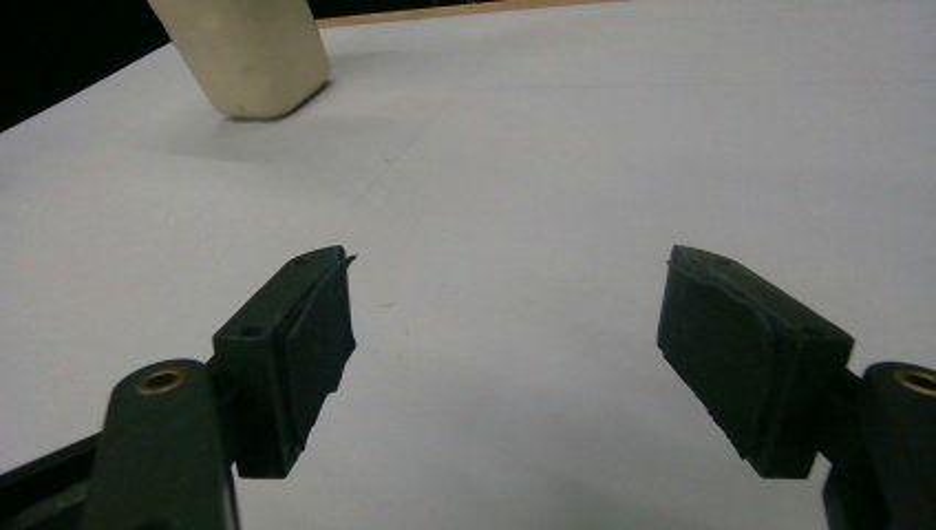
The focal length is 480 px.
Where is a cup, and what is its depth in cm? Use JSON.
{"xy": [248, 56], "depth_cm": 32.3}
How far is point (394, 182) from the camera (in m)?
0.260
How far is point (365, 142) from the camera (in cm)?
30.1
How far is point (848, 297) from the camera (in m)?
0.151
